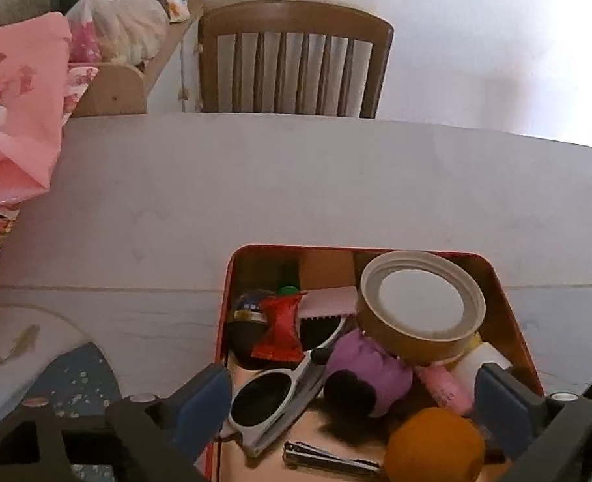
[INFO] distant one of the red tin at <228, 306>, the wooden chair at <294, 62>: wooden chair
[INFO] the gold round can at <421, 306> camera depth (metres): 0.273
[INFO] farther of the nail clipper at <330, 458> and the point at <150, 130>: point at <150, 130>
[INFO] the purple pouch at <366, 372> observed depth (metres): 0.266
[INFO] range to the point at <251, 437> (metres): 0.260
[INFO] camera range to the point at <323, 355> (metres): 0.285
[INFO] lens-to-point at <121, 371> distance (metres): 0.314
